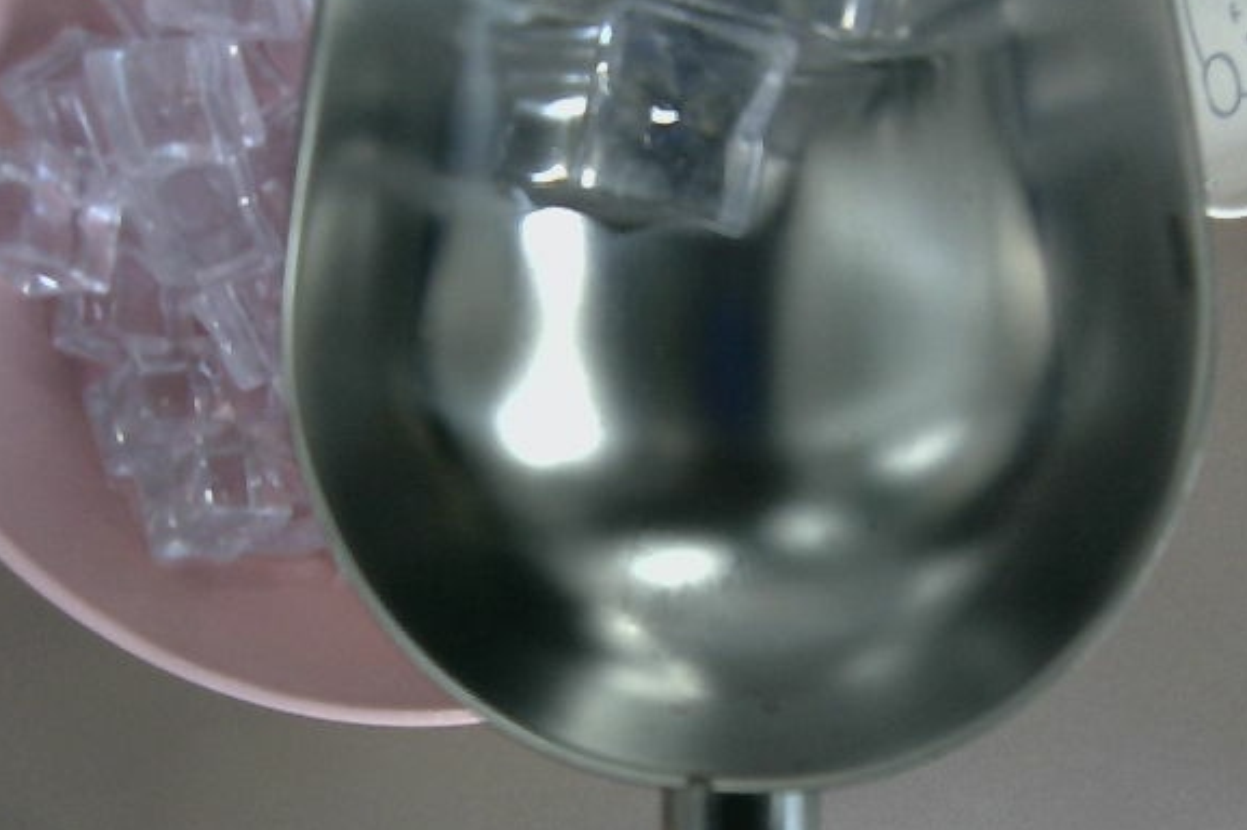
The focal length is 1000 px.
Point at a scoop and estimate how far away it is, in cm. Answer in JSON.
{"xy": [744, 515], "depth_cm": 12.6}
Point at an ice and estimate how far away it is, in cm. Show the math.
Position in the image: (33, 217)
Opposite edges: (32, 143), (32, 295)
Size in the image = 295 - 143 = 152 px
Physical size ≈ 2.9 cm
Distance from the camera = focal length * physical size / size in the image = 1000 * 2.9 / 152 = 19.1 cm
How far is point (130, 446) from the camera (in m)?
0.204
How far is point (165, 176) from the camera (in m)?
0.204
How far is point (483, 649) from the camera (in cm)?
11.0
